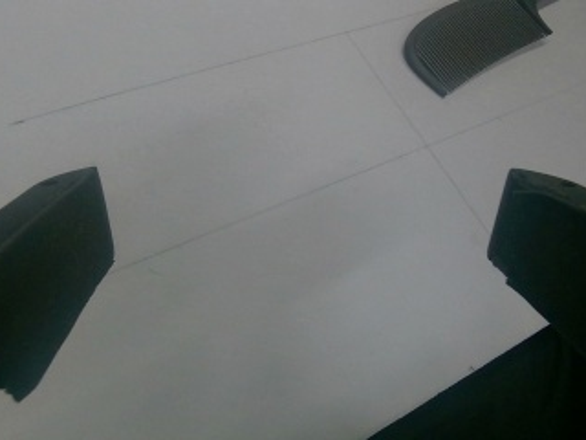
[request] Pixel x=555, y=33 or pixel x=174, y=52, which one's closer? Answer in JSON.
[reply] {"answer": "pixel x=174, y=52"}
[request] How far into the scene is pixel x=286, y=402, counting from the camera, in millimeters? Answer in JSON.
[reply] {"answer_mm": 160}
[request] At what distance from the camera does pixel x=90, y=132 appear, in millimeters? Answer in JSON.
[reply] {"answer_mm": 194}
